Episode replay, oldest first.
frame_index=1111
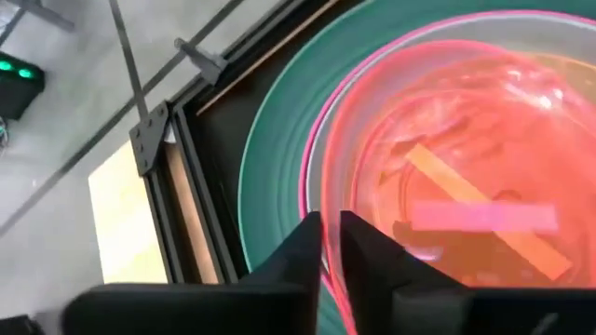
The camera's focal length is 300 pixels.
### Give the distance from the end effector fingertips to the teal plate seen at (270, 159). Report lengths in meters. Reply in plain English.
That's about 0.126 m.

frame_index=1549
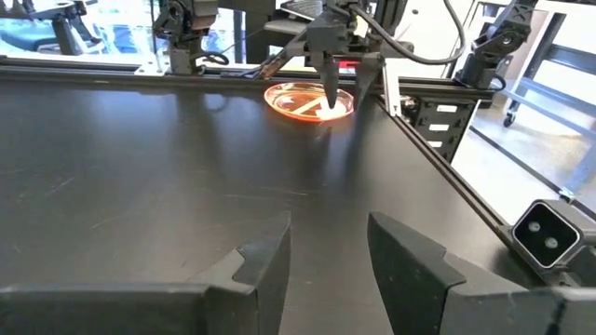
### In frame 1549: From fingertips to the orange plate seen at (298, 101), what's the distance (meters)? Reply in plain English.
I'd put it at 0.437 m.

